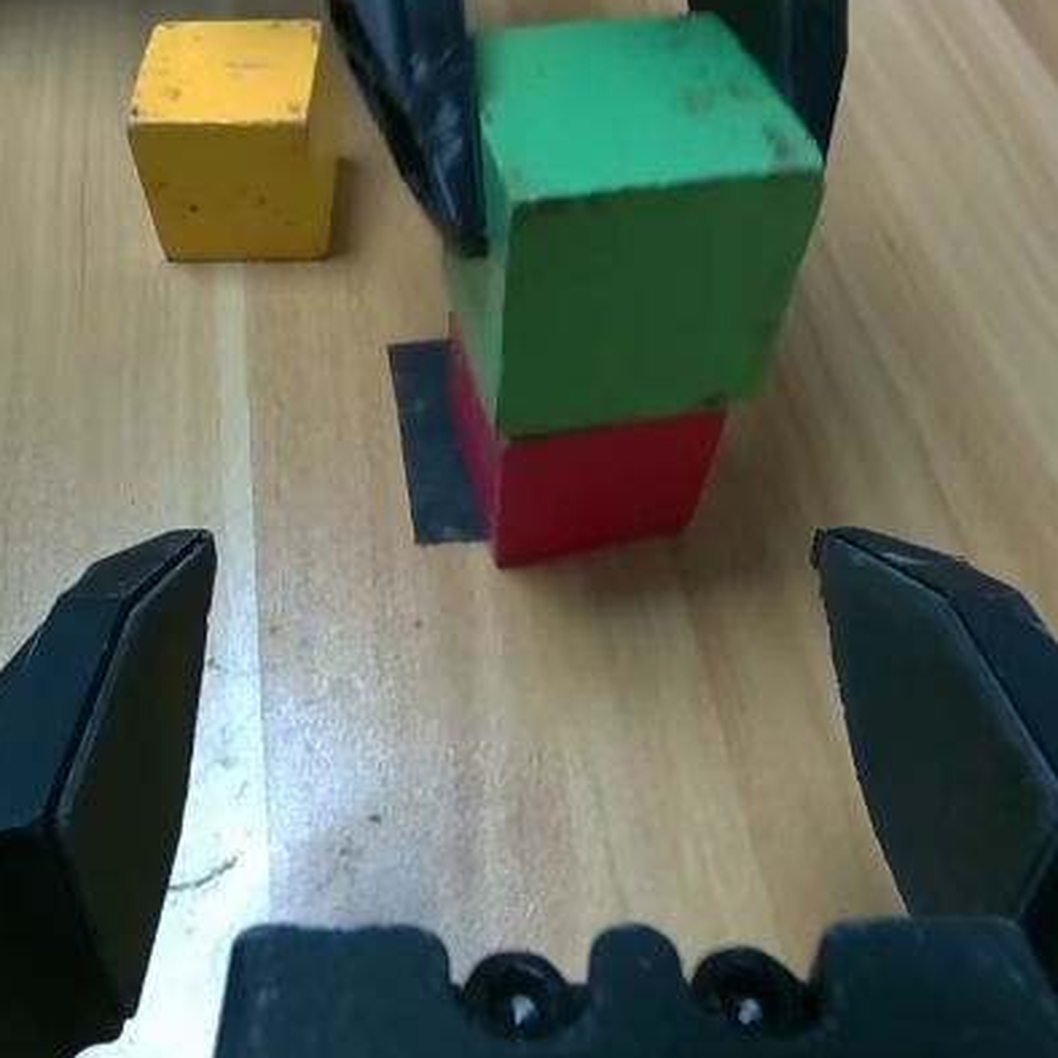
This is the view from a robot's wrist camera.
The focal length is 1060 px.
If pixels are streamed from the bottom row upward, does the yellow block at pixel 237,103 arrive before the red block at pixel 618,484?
no
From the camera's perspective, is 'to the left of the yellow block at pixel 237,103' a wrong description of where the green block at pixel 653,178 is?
yes
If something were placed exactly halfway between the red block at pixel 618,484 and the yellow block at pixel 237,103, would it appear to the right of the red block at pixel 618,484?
no
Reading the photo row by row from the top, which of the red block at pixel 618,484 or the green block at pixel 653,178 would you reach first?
the green block
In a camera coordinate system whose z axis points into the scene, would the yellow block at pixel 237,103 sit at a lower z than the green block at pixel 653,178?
no
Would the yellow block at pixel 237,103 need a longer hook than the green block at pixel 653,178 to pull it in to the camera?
yes
